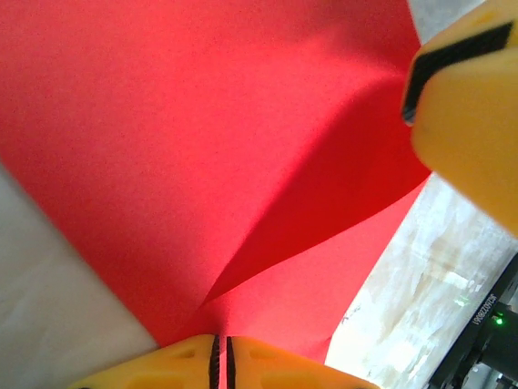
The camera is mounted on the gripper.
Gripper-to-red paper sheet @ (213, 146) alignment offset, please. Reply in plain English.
Go 0.2 centimeters to the left and 5.4 centimeters up.

